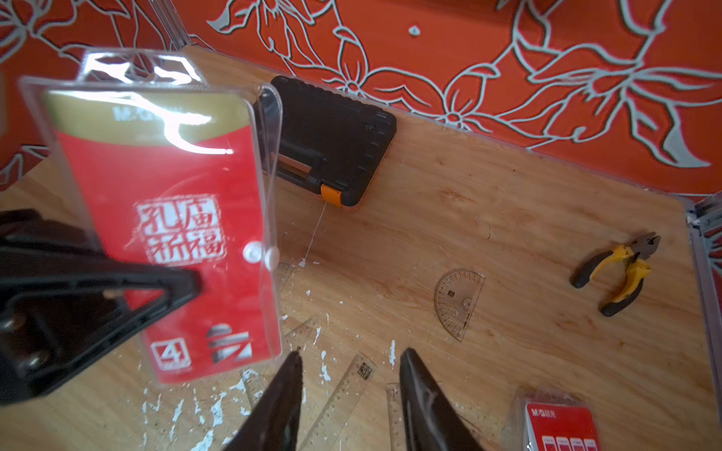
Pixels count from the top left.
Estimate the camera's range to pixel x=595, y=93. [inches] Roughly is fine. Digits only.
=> 16
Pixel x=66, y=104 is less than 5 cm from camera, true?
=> no
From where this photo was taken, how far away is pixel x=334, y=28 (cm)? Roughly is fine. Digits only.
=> 50
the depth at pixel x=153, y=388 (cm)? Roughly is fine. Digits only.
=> 32
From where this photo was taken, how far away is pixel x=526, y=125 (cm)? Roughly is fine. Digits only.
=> 49
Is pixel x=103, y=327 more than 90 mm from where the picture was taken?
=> yes
